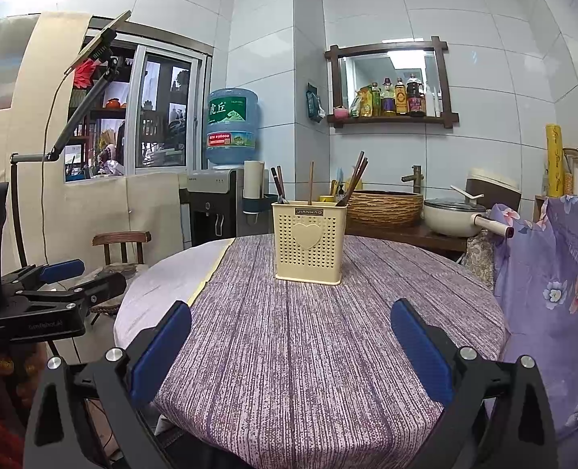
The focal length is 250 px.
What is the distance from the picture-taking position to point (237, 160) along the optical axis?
1.153 meters

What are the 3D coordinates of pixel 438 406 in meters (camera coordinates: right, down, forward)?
(0.148, 0.172, 0.169)

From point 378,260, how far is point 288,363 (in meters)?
0.431

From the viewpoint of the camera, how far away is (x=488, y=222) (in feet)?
2.110

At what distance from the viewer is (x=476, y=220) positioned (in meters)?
0.709

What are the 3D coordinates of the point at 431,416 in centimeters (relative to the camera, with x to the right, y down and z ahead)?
(13.5, 17.4, 15.9)

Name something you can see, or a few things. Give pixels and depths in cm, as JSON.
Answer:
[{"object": "round table", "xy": [330, 353], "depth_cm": 27.8}, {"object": "cream perforated utensil holder", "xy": [309, 243], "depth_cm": 47.4}, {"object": "woven basket", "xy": [384, 207], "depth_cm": 95.7}]

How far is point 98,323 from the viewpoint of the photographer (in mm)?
691

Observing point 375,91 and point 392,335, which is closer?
point 392,335

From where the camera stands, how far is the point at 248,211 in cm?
109.6

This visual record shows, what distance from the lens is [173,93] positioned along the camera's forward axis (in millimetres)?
1113

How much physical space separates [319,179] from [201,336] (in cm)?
121.9

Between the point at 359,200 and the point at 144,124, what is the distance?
44.02 inches

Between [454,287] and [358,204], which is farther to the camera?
[358,204]

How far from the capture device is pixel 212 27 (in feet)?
3.633

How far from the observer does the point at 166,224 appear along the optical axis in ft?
3.761

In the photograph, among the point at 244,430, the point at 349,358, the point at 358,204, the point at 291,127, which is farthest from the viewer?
the point at 291,127

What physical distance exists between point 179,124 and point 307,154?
0.739 m
